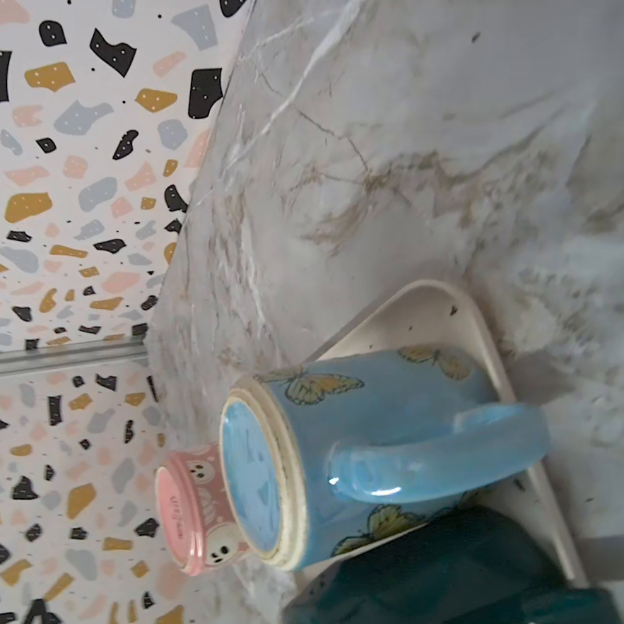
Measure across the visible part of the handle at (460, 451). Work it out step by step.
Physical size: about 8.2 cm
Edge pixels: (333, 487), (546, 428)
Size in the image = sqrt((546 - 333)^2 + (487 - 428)^2) = 221 px
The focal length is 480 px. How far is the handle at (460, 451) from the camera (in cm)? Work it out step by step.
Depth = focal length * physical size / size in the image = 480 * 8.2 / 221 = 17.8 cm
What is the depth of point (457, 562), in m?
0.208
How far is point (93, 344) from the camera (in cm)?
91.0
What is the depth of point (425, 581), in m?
0.202
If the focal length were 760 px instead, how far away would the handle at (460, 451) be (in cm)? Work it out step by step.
Depth = focal length * physical size / size in the image = 760 * 8.2 / 221 = 28.2 cm
